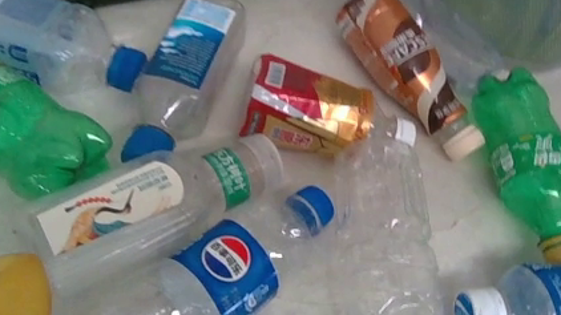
Seen in this image, does the gripper lie right or left of the blue label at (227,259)? right
Is a 30 centimeters forward movement of the gripper going to overshoot the blue label with the fingertips? yes
